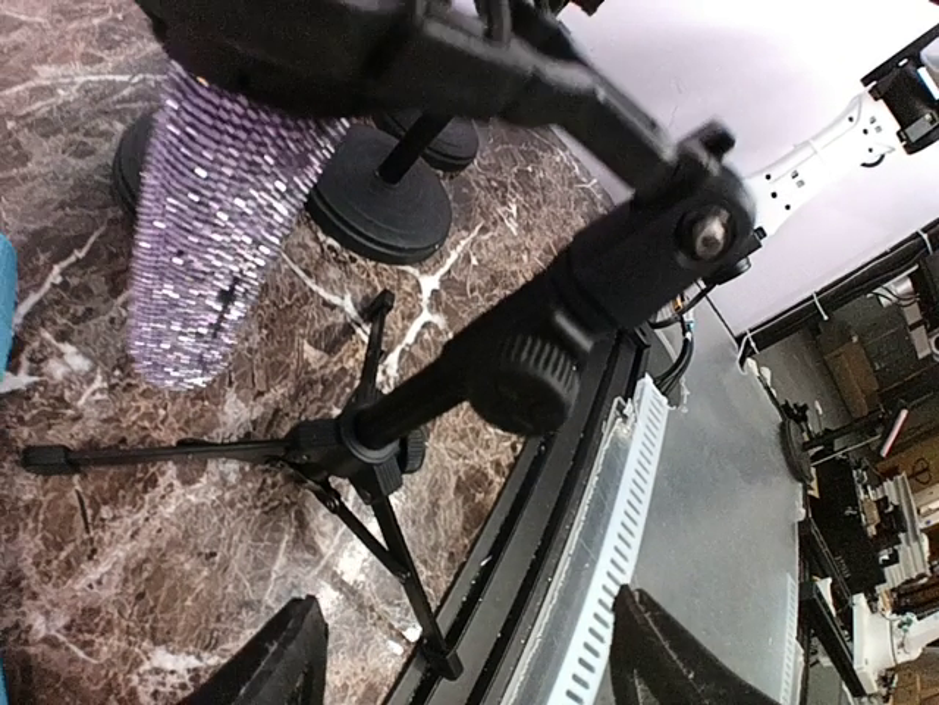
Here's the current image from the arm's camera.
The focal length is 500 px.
Which way is the tripod legs at (354, 442) from the gripper, left or right? Format: JSON
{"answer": "left"}
i need the depth for the tripod legs at (354, 442)
Give it in centimeters. Roughly is fine. Format: JSON
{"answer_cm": 16}
